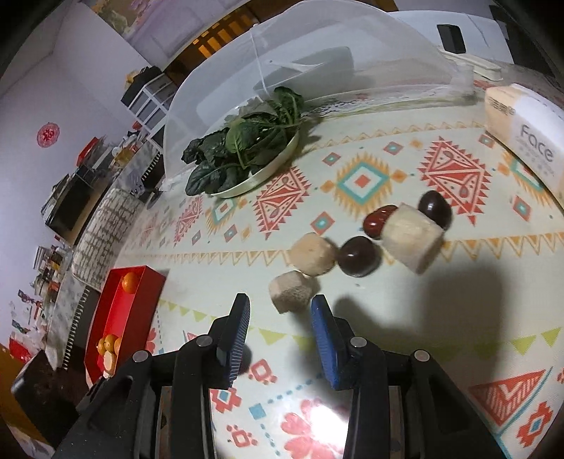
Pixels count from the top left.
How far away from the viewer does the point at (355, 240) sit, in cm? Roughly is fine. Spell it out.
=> Thirteen centimetres
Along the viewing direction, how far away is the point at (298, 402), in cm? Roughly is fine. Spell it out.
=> Eleven centimetres
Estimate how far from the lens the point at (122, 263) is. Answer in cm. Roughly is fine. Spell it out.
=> Forty-four centimetres
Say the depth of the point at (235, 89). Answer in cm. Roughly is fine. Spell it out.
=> Thirty-seven centimetres
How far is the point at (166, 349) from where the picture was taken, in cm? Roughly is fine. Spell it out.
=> Twenty centimetres
